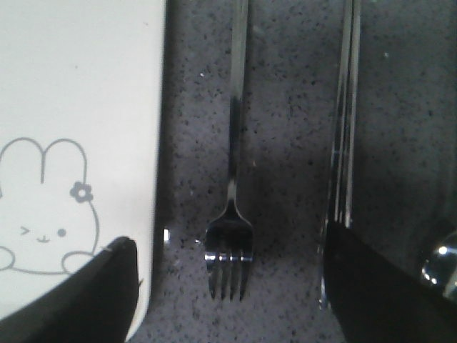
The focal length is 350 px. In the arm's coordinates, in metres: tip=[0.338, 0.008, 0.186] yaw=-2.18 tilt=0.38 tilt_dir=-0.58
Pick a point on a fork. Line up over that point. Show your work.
Fork: pixel (229, 239)
Going straight down, the gripper lands at: (236, 226)
Offset right in the image ≈ -0.003 m
Offset up in the image ≈ -0.007 m
Image right, in the arm's axes = (cos(yaw), sin(yaw)) = (cos(-2.18), sin(-2.18)) = (-0.572, -0.820)
Image up, in the arm's axes = (-sin(yaw), cos(yaw)) = (0.820, -0.572)
Move = offset right * image right + offset up * image up = -0.003 * (-0.572, -0.820) + (-0.007) * (0.820, -0.572) = (-0.004, 0.006) m
New position = tip + move = (0.338, 0.008) + (-0.004, 0.006) = (0.334, 0.014) m
Distance to move = sqrt((-0.004)^2 + 0.006^2) = 0.007 m
Lined up before the move (within 0.02 m)? 0.007 < 0.02, so yes
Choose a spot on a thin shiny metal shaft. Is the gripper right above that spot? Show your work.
Thin shiny metal shaft: pixel (338, 206)
Going straight down, the gripper lands at: (236, 226)
Offset right in the image ≈ 0.055 m
Offset up in the image ≈ 0.009 m
Image right, in the arm's axes = (cos(yaw), sin(yaw)) = (cos(-2.18), sin(-2.18)) = (-0.572, -0.820)
Image up, in the arm's axes = (-sin(yaw), cos(yaw)) = (0.820, -0.572)
Move = offset right * image right + offset up * image up = 0.055 * (-0.572, -0.820) + 0.009 * (0.820, -0.572) = (-0.024, -0.050) m
New position = tip + move = (0.338, 0.008) + (-0.024, -0.050) = (0.314, -0.042) m
Distance to move = sqrt((-0.024)^2 + (-0.050)^2) = 0.055 m
Lined up (within 0.02 m)? 0.055 >= 0.02, so no
